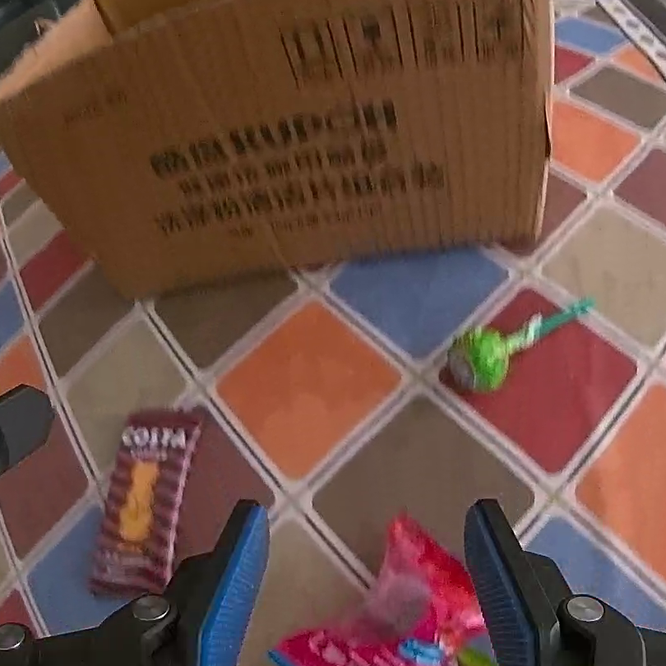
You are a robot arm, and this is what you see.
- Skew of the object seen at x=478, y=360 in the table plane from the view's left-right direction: 25 degrees
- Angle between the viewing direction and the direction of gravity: 36 degrees
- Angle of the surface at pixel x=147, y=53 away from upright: 1 degree
